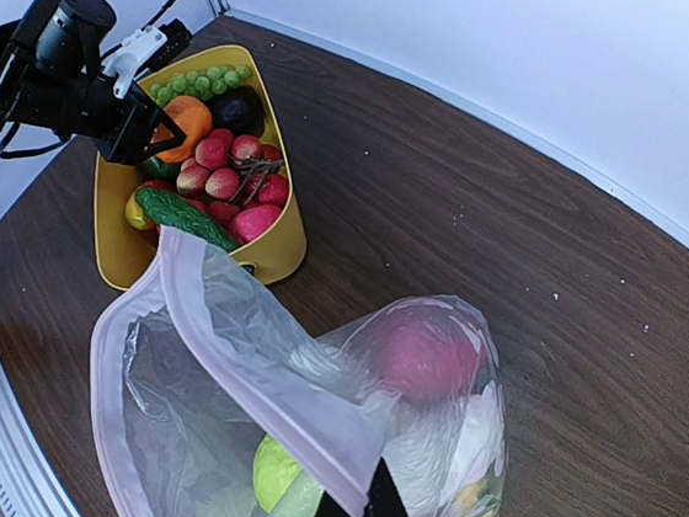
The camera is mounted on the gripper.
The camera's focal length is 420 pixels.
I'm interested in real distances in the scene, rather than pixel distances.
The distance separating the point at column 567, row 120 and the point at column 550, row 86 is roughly 5 cm.
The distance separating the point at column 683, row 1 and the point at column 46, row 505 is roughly 86 cm.
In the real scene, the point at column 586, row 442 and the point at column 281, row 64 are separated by 66 cm, point to point.
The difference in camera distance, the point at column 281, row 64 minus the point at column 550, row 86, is 19 cm.
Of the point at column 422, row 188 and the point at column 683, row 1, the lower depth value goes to the point at column 683, row 1.
